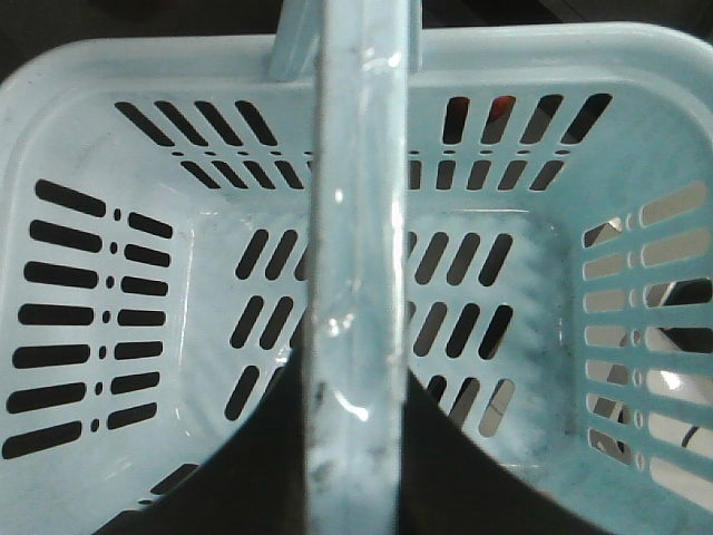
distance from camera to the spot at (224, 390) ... 32.4 cm
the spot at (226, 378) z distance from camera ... 32.5 cm
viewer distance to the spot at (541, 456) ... 29.3 cm
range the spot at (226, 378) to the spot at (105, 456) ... 7.7 cm
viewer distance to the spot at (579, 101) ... 20.5 cm
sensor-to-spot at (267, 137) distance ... 24.9 cm
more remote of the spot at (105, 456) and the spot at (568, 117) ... the spot at (105, 456)
